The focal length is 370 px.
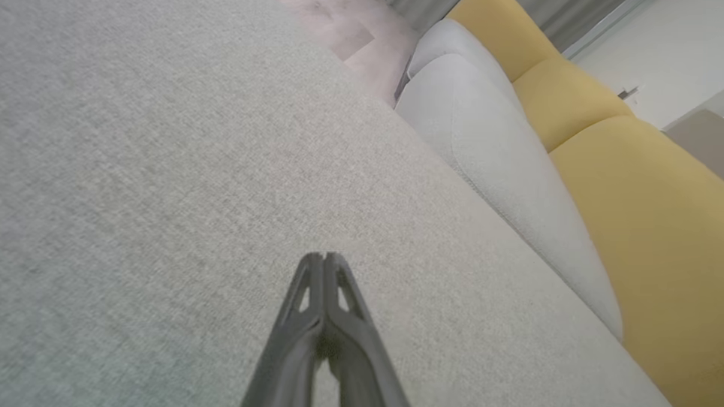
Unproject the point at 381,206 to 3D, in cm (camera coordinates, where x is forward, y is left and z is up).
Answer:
(24.1, -1.2, -0.2)

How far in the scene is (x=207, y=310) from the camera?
12.5 centimetres

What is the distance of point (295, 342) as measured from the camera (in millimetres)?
70

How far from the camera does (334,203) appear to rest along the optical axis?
0.208 m

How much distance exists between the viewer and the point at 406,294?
0.668 ft

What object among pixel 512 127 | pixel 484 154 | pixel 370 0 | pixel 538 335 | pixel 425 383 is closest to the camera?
pixel 425 383

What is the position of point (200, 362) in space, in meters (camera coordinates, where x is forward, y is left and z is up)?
(0.114, 0.054, -0.053)

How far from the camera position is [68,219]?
0.110m

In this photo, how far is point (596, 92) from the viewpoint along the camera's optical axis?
1.710 metres

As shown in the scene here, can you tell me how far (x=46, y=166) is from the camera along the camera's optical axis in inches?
4.50

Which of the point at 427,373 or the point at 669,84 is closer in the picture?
the point at 427,373

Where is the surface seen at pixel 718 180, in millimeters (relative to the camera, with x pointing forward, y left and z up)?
(1005, -907, 58)

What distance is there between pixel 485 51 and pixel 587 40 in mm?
1379

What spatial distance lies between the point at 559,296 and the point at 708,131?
5.296 ft

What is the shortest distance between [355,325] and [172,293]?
0.078 metres

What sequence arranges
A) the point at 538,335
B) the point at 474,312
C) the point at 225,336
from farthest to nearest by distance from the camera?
the point at 538,335 → the point at 474,312 → the point at 225,336

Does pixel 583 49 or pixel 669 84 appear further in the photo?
pixel 583 49

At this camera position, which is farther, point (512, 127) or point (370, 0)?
point (370, 0)

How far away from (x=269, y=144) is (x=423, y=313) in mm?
126

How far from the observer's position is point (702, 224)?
879mm

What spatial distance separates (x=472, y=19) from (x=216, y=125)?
2735mm

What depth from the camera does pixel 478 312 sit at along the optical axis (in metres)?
0.244

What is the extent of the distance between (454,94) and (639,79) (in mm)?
1754
